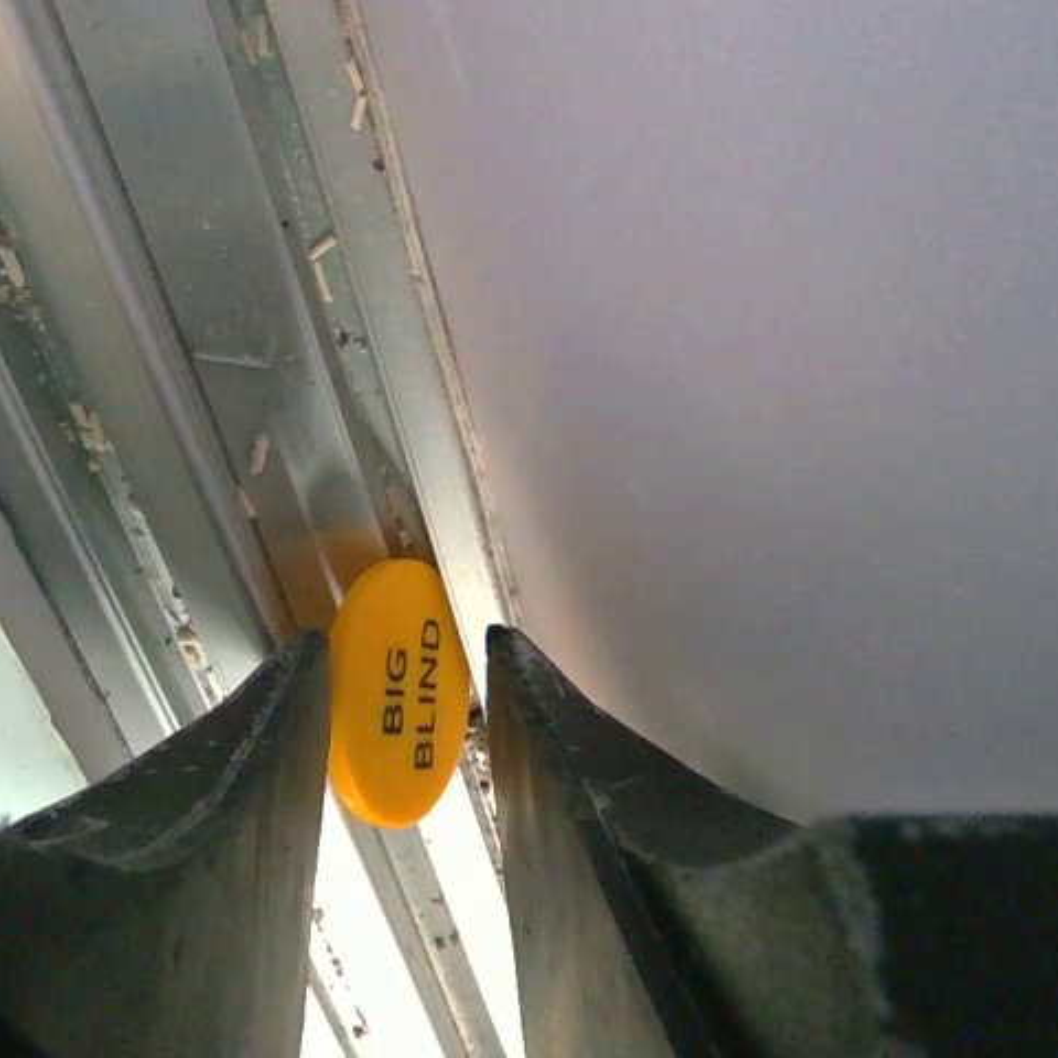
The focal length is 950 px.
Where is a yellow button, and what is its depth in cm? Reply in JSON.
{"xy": [400, 666], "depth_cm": 16.0}
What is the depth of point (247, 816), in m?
0.075
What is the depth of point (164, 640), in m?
0.147
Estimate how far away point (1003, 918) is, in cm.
3.2
